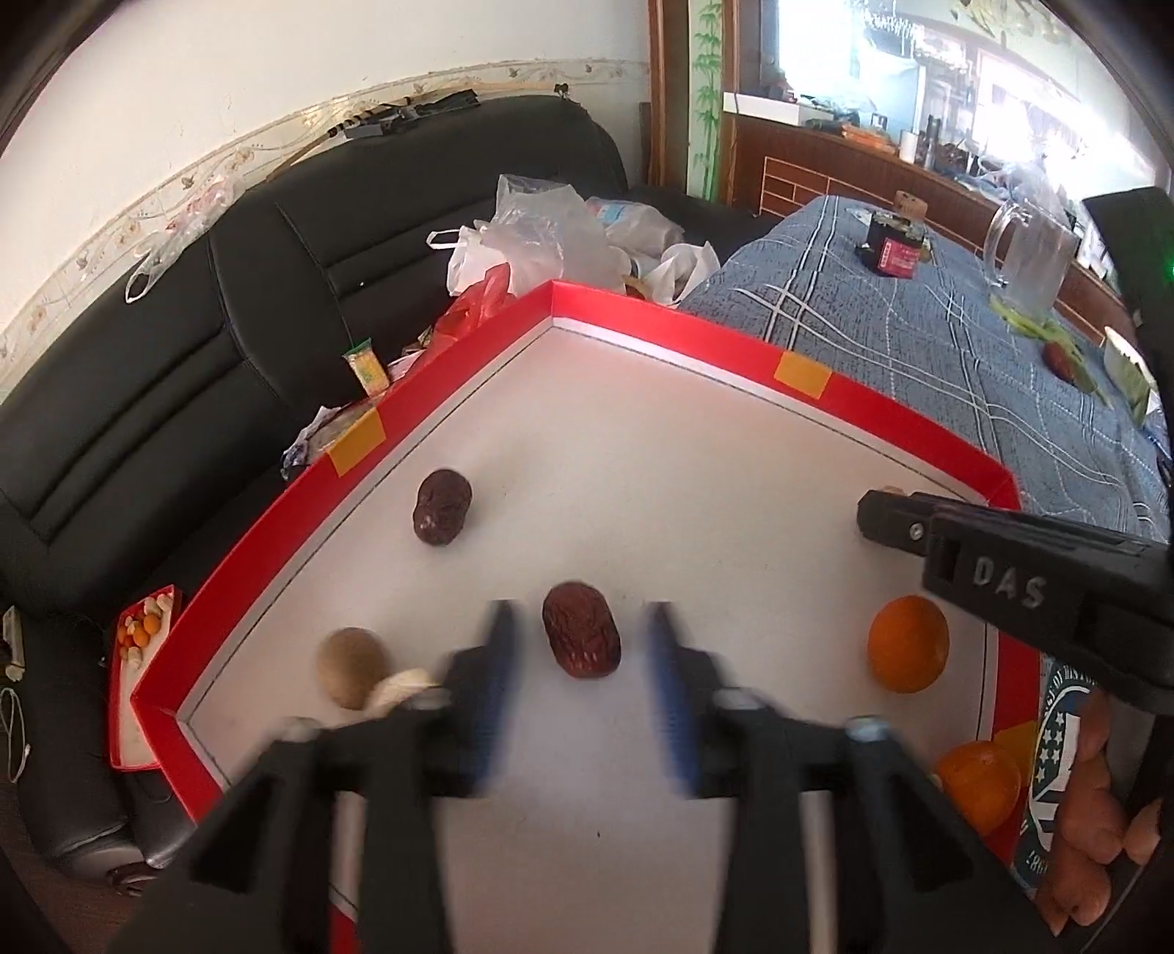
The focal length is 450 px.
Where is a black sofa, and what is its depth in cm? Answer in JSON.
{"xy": [221, 331], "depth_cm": 56.3}
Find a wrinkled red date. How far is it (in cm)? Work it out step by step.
Pixel: (582, 641)
Edge pixels: (565, 582), (597, 679)
Size in the image = sqrt((597 - 565)**2 + (679 - 582)**2) = 102 px
Physical size ~ 2.7 cm
Depth = focal length * physical size / size in the image = 450 * 2.7 / 102 = 11.9 cm
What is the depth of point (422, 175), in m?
0.701
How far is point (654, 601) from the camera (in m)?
0.136
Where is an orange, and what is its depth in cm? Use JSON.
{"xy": [908, 643], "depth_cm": 10.2}
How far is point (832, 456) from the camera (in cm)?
17.7
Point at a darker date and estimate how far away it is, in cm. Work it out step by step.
Pixel: (442, 507)
Edge pixels: (429, 544), (453, 469)
Size in the image = sqrt((453 - 429)**2 + (544 - 469)**2) = 79 px
Physical size ~ 2.5 cm
Depth = focal length * physical size / size in the image = 450 * 2.5 / 79 = 14.2 cm
